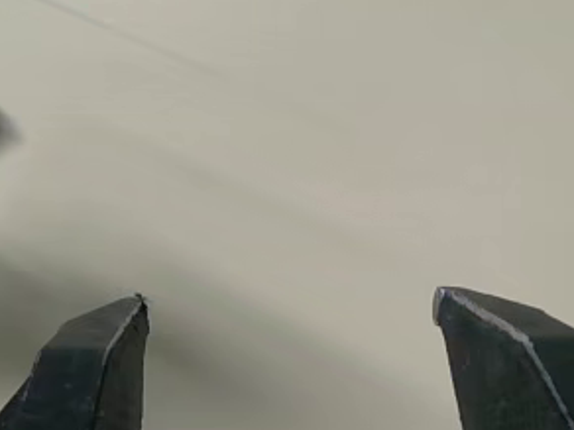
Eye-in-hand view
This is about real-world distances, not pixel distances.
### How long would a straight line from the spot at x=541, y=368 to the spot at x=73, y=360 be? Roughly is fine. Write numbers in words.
Four centimetres.

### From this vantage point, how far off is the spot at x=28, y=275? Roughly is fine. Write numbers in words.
Thirty-one centimetres.

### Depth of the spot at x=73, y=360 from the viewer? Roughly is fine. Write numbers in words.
Seven centimetres.

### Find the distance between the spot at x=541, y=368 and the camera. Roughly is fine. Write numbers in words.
Seven centimetres.

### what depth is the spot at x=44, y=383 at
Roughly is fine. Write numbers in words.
Seven centimetres.

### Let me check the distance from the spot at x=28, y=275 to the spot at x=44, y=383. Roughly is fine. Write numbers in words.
Twenty-six centimetres.

